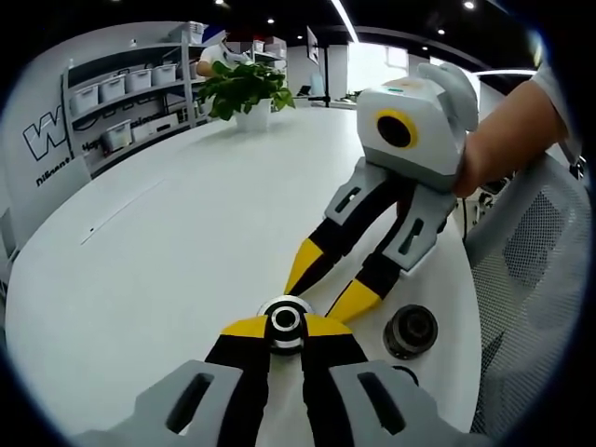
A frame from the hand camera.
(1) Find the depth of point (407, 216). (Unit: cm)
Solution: The depth is 11.5 centimeters.
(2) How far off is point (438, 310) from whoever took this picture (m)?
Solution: It's 0.134 meters away.
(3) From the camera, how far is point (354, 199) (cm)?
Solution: Around 14.4 centimeters.
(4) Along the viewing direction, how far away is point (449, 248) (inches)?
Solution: About 7.7 inches from the camera.
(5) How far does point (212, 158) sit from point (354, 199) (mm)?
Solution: It's about 422 millimeters.
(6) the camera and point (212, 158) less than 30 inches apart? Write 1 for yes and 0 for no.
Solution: 1
